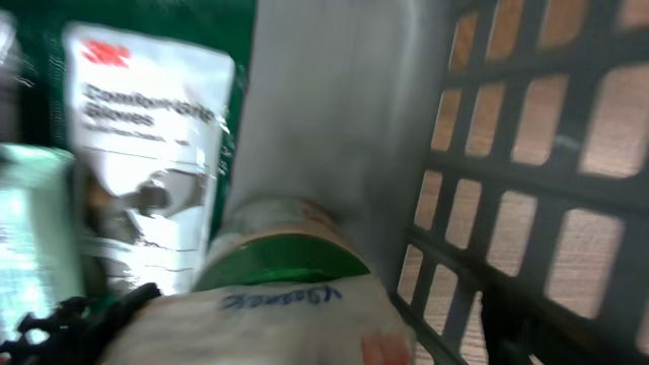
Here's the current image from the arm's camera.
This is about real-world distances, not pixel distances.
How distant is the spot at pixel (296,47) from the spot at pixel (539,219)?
11.5 cm
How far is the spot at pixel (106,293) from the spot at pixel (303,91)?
12.4 cm
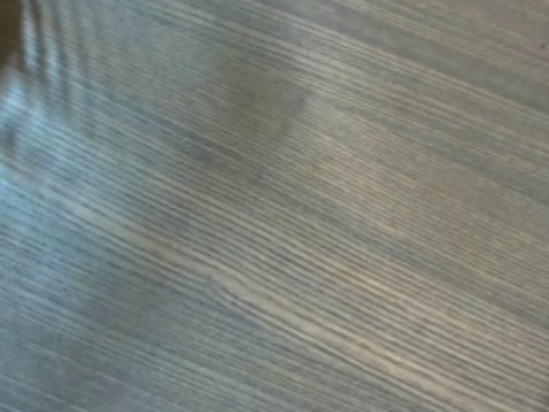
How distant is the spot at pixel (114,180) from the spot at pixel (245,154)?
5.6 cm
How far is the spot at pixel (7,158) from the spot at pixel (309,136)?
12.8 cm
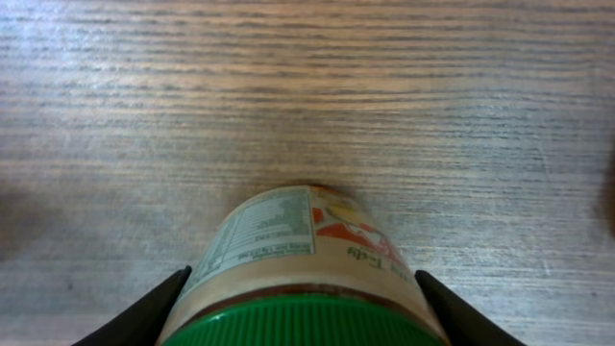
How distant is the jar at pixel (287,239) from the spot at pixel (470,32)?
8.9 cm
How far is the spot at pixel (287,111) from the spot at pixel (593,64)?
10.5 cm
